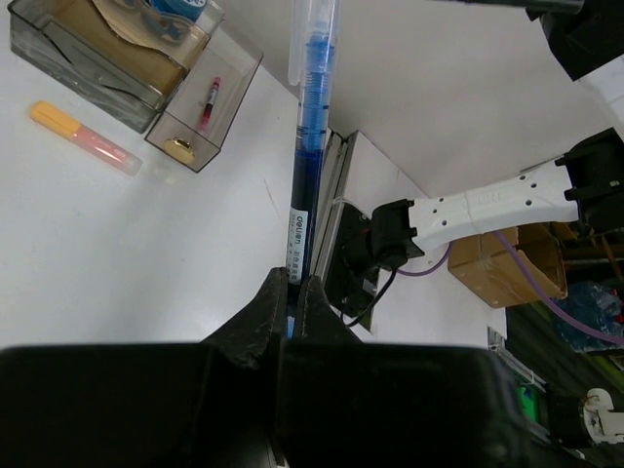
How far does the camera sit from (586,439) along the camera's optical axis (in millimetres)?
851

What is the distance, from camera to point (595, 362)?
3.65m

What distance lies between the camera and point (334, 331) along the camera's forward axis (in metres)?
0.09

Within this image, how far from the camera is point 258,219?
558mm

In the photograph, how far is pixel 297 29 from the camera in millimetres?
113

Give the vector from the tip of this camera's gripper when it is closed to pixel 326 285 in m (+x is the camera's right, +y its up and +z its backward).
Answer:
(0.028, -0.056, -0.439)

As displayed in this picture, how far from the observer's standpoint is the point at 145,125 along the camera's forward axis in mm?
456

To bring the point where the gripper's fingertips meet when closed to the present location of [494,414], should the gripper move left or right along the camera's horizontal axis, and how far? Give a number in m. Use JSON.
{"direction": "right", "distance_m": 0.021}

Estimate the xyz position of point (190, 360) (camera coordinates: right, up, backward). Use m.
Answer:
(-0.012, -0.013, -0.039)

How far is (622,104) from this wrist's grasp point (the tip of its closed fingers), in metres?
0.32

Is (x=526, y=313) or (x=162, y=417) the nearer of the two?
(x=162, y=417)

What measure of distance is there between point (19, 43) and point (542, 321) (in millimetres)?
3631

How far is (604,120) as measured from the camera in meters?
0.64

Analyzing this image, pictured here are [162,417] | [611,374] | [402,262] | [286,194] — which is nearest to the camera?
[162,417]

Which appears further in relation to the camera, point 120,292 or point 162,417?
point 120,292

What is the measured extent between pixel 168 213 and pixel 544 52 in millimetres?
606

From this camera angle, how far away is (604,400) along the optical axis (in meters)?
0.88

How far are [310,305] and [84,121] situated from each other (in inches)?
17.60

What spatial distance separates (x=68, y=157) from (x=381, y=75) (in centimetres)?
52.1

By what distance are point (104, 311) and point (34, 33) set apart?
0.28 metres

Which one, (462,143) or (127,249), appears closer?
(127,249)

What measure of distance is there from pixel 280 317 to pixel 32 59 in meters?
0.48

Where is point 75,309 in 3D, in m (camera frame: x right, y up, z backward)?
(-0.230, -0.070, -0.369)

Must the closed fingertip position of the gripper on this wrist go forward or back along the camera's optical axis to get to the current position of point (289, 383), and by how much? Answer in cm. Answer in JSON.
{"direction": "back", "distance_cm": 10.9}

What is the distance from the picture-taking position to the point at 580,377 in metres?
3.28

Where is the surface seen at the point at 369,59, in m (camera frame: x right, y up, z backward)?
(0.100, 0.313, -0.672)

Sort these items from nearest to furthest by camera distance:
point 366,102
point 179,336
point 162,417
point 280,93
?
point 162,417, point 179,336, point 280,93, point 366,102
